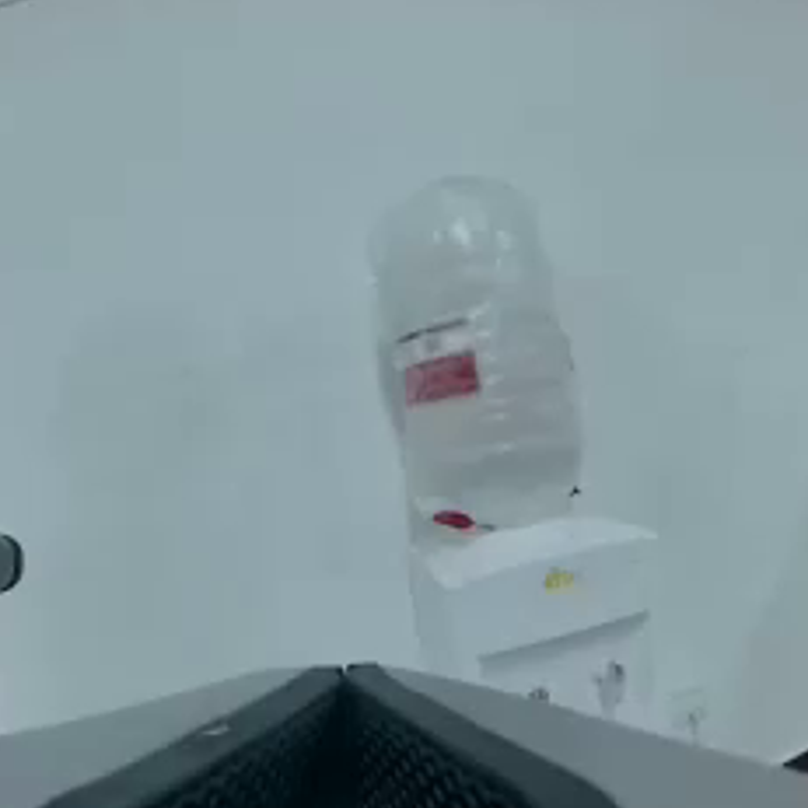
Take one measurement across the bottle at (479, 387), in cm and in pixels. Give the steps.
Actual size ≈ 46.7 cm
Edges: (439, 184), (508, 527)
Apparent size = √((508 - 439)² + (527 - 184)²) = 350 px
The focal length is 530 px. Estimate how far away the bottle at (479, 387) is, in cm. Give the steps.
Depth = focal length · actual size / apparent size = 530 · 46.7 / 350 = 70.7 cm
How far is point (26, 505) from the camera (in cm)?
84.1
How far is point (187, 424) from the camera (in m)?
0.88
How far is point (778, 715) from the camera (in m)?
0.92
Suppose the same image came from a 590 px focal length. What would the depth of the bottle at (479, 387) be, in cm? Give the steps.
Depth = focal length · actual size / apparent size = 590 · 46.7 / 350 = 78.7 cm
